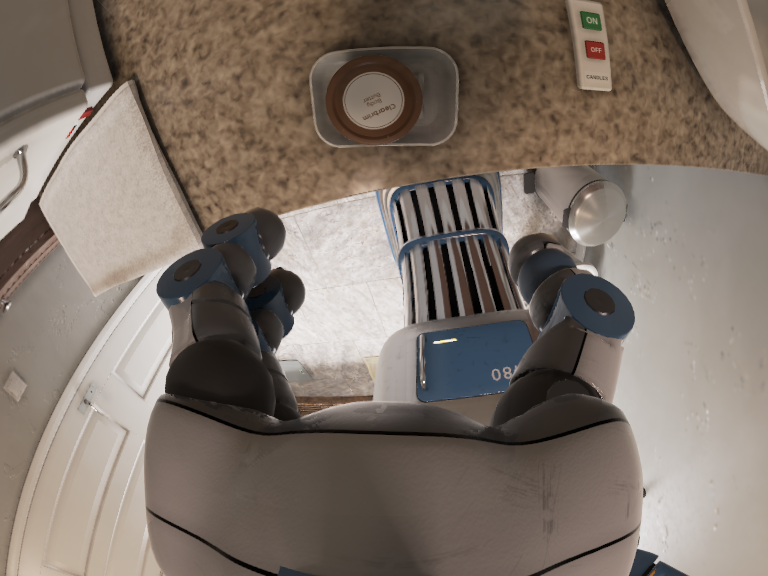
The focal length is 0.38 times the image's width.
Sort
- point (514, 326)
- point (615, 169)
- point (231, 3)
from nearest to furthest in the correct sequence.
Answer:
point (231, 3), point (514, 326), point (615, 169)

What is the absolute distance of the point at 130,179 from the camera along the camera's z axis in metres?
0.26

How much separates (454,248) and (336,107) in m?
0.54

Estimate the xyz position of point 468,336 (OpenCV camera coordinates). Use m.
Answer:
(0.133, 0.076, 0.441)

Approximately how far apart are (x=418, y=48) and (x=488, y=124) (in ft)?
0.32

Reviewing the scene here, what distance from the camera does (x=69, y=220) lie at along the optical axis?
293 millimetres

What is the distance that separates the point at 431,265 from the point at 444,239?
3.91 inches

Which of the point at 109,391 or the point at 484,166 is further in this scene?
the point at 109,391

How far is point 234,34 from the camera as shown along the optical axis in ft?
0.58

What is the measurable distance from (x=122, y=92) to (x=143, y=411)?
1.49 m

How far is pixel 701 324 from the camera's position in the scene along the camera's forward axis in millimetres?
443

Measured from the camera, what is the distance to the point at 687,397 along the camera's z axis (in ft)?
1.56

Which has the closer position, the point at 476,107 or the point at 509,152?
the point at 476,107

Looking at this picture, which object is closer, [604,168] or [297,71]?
[297,71]

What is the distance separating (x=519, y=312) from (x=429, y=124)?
355 mm

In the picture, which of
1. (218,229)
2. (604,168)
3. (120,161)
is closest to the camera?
(218,229)

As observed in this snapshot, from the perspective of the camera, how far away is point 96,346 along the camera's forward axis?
2.695ft

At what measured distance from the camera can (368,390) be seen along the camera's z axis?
7.393ft

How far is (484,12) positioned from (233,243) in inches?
10.65

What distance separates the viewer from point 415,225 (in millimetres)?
785

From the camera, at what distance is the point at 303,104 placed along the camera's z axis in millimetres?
229

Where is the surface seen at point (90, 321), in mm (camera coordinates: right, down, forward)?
(-1310, 149, 817)

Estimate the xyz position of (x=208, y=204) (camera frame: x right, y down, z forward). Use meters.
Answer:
(-0.216, -0.103, 0.303)
